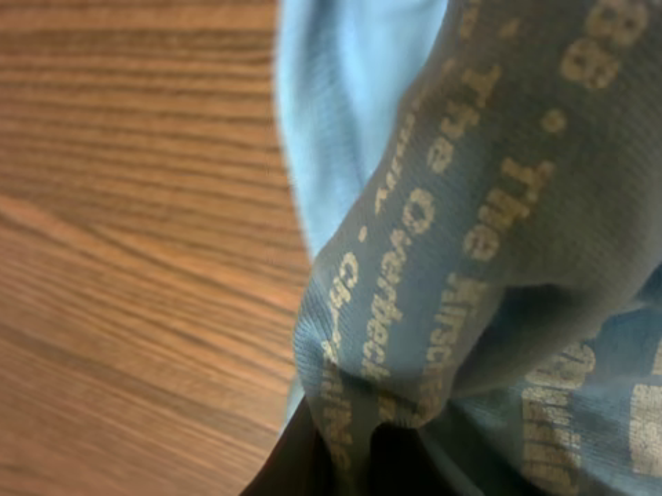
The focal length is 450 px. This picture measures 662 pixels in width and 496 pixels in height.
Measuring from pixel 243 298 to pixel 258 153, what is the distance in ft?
0.20

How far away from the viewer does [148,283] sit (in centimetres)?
20.9

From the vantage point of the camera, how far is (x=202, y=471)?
0.747ft

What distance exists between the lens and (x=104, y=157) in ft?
0.65

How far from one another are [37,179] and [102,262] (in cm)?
5.0

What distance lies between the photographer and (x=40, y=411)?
256mm

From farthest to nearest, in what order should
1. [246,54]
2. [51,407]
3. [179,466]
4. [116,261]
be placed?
[51,407] > [179,466] > [116,261] > [246,54]

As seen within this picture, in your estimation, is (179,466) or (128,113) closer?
(128,113)

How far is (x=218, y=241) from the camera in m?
0.19

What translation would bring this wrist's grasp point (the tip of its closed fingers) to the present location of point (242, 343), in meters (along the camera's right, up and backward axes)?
(-0.043, -0.008, -0.105)

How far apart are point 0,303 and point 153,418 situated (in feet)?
0.34

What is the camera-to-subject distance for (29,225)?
0.22 m

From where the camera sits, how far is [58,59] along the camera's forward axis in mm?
194

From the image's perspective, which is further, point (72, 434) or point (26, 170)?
point (72, 434)

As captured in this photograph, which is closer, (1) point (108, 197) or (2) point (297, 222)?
(2) point (297, 222)

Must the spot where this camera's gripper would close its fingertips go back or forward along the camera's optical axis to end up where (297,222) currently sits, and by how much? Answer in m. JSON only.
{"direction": "forward", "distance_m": 0.083}

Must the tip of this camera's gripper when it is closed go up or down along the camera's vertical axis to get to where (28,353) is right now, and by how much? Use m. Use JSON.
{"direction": "down", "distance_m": 0.023}

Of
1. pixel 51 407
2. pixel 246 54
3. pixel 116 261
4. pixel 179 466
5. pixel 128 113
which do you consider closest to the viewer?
pixel 246 54

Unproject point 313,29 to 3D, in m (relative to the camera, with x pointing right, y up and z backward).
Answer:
(-0.006, 0.073, -0.149)

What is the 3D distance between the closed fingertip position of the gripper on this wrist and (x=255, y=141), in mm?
115

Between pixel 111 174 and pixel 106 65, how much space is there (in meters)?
0.04

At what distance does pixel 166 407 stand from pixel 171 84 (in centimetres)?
15.2

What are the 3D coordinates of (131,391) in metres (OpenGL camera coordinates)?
(-0.100, -0.073, -0.229)

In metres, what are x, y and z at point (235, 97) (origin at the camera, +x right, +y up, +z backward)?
(-0.037, 0.058, -0.173)

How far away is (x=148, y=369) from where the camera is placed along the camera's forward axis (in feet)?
0.73

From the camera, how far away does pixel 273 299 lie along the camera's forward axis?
0.19 meters

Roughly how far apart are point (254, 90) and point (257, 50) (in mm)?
14
